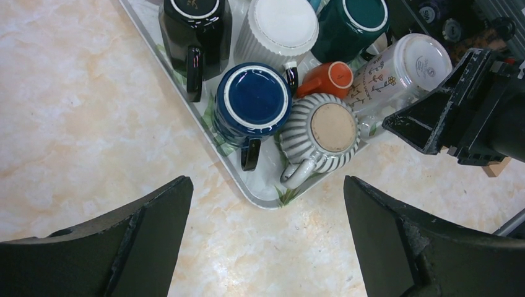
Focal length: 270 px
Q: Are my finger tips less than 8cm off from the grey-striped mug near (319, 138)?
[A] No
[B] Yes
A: [A] No
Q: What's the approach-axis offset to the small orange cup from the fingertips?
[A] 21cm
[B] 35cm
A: [A] 21cm
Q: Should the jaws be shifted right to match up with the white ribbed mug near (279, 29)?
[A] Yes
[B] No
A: [A] Yes
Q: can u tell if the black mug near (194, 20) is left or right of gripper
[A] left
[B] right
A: [A] left
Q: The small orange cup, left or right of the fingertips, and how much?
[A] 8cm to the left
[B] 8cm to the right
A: [B] 8cm to the right
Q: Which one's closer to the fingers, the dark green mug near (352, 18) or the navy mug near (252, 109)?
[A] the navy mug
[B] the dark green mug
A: [A] the navy mug
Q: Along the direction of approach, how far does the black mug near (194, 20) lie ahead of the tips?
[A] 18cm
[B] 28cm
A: [A] 18cm
